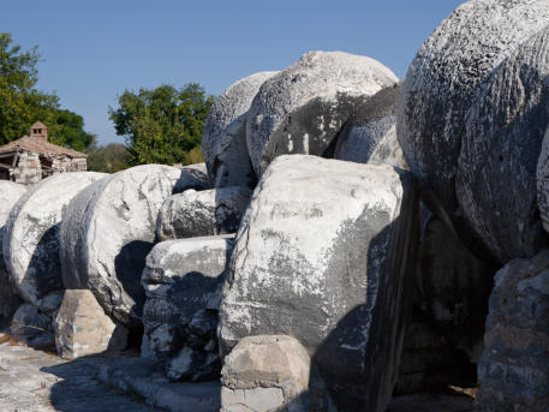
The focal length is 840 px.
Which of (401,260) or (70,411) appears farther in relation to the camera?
(70,411)

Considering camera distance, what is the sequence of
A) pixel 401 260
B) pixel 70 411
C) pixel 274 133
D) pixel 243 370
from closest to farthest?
1. pixel 243 370
2. pixel 401 260
3. pixel 70 411
4. pixel 274 133

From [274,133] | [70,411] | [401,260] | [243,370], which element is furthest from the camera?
[274,133]

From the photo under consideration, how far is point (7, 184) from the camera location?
10538 mm

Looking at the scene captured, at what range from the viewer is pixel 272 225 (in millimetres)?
3972

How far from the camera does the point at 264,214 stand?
401 cm

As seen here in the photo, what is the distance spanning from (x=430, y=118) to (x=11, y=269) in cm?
534

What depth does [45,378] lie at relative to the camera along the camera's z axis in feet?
21.1

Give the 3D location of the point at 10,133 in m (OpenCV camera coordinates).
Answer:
(-9.99, -2.71, 32.42)

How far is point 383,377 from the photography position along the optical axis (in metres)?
4.35

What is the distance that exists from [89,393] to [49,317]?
250 centimetres

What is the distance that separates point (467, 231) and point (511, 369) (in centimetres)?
112

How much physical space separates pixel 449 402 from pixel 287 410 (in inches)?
73.5

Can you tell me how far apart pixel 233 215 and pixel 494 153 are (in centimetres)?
316

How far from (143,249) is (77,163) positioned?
18629 mm

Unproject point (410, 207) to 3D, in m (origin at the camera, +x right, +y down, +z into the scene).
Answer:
(0.73, 0.01, 4.46)

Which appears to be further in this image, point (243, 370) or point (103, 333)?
point (103, 333)

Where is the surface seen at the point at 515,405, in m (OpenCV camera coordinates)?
(1.06, 0.87, 3.59)

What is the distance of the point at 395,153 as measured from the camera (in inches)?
226

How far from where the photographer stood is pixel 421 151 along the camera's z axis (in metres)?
4.62

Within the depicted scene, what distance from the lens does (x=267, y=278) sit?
12.8ft

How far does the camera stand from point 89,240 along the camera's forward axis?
7094 millimetres

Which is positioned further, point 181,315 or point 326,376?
point 181,315
